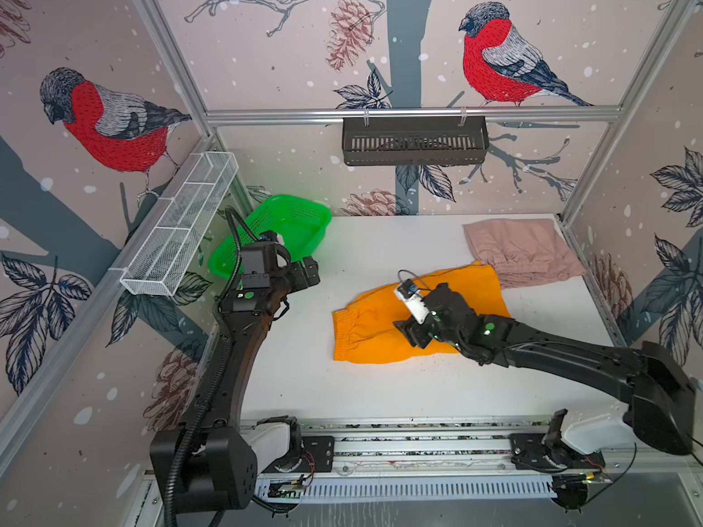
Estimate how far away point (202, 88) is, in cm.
89.8
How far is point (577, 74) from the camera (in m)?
0.884
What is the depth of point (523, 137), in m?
1.027
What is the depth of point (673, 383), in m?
0.446
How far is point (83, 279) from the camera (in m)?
0.602
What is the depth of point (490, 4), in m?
0.778
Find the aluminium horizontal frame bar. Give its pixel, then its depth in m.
(601, 114), 0.939 m
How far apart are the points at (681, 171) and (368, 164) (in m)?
0.751
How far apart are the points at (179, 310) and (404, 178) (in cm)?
77.9
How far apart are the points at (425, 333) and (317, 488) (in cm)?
41.6
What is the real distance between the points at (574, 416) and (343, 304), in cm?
63.1
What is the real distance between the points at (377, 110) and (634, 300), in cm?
91.2
